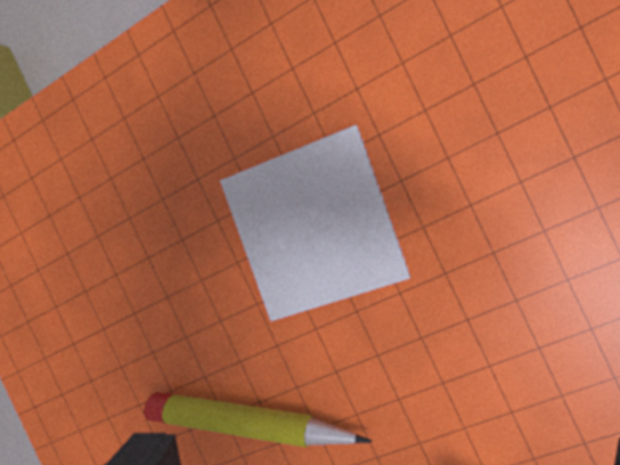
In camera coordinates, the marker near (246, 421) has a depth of 28 cm.
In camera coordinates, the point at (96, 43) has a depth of 127 cm.
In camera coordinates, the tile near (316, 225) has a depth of 26 cm.
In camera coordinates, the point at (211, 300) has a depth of 30 cm.
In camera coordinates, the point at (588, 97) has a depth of 21 cm.
